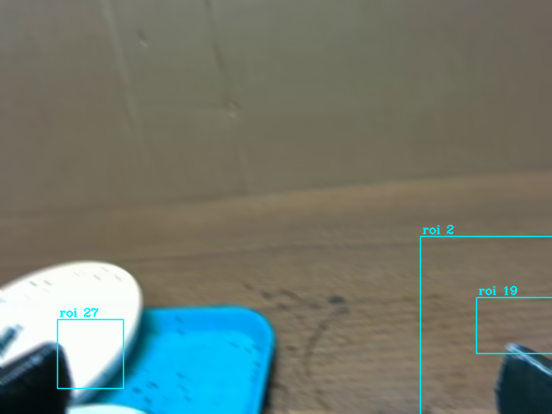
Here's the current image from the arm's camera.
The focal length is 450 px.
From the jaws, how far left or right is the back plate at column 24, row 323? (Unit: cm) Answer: 24.4 centimeters to the left.
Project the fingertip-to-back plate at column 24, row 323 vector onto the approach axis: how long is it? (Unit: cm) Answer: 26.0 centimeters.
